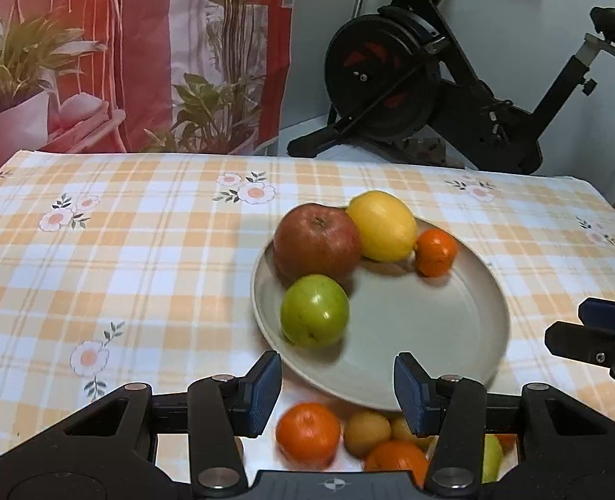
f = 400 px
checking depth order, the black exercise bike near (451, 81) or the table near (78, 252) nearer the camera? The table
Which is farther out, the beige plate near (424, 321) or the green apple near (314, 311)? The beige plate
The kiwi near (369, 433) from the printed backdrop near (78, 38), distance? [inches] 24.9 in
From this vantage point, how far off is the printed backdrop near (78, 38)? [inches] 18.4 in
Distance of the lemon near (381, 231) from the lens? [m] 0.309 m
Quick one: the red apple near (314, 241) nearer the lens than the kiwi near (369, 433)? No
